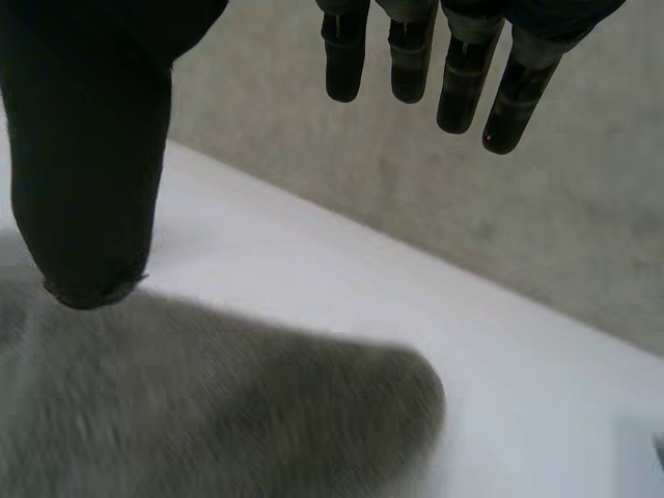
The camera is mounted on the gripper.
**Question:** Work out how far the surface at 214,280 is from the camera's viewpoint.
**Answer:** Maybe 15.1 inches.

**Question:** Please tell me whether the surface at 217,103 or the surface at 481,462 is farther from the camera.
**Answer:** The surface at 217,103, I'd say.

**Question:** how far is it the surface at 481,462 to the surface at 21,418
**Answer:** 10.6 inches or so.

**Question:** How far away from the viewer does the surface at 268,216 sit?
**Answer:** 23.9 inches or so.

